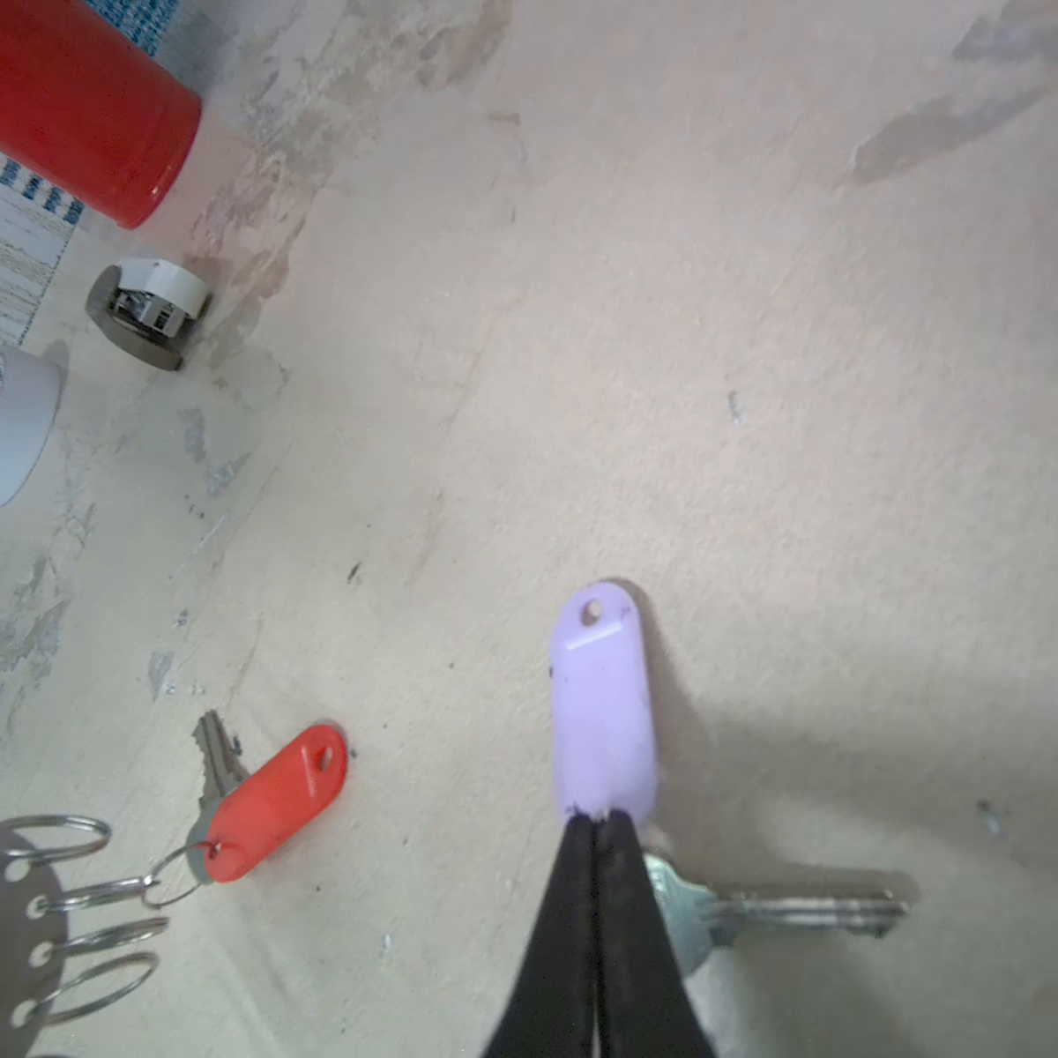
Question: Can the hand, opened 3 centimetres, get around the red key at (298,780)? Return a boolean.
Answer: true

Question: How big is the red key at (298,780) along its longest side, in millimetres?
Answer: 47

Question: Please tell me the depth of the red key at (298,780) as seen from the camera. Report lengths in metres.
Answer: 0.15

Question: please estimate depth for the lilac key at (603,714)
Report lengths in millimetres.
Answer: 117

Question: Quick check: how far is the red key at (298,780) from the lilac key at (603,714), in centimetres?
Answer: 9

